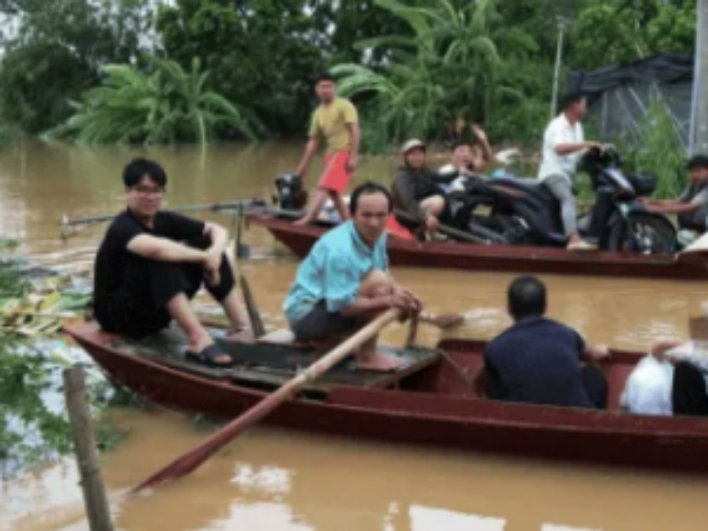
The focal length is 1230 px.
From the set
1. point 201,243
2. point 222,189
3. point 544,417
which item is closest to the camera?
point 544,417

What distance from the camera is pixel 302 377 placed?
5686mm

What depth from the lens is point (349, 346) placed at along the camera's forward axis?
5798 millimetres

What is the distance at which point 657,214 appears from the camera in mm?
10634

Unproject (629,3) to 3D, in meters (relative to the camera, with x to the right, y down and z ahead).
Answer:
(6.03, -5.75, 26.62)

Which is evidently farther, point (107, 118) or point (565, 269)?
point (107, 118)

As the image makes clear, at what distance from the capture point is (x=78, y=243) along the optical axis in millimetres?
13698

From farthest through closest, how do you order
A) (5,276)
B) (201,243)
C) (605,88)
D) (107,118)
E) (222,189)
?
(107,118)
(222,189)
(605,88)
(5,276)
(201,243)

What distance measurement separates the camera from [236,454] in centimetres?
632

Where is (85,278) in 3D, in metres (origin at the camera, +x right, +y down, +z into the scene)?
(-2.40, 0.11, 11.18)

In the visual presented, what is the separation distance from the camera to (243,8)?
32.8 meters

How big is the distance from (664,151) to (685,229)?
4254 millimetres

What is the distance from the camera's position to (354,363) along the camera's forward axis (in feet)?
21.1

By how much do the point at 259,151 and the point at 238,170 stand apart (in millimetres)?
5504

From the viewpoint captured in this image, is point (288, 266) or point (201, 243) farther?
point (288, 266)

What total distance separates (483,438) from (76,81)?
113 ft

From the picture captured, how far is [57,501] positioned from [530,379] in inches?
87.3

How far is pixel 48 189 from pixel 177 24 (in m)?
13.2

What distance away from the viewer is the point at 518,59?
27.8m

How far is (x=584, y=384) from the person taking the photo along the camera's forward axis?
5840 mm

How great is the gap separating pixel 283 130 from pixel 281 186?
2192cm

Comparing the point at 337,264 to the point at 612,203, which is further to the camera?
the point at 612,203

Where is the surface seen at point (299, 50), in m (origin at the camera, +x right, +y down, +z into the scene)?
(-1.44, -5.74, 32.77)
